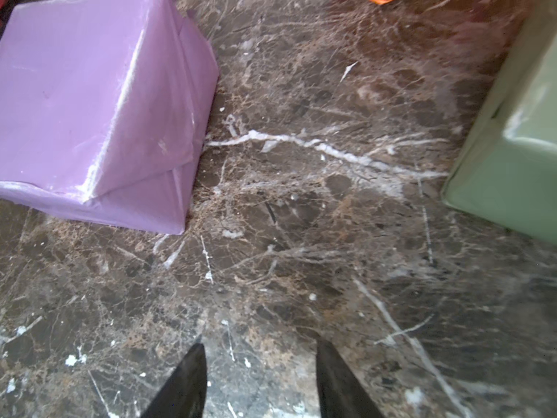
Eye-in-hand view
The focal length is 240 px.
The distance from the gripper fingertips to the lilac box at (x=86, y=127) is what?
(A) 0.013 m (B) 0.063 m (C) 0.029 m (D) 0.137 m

D

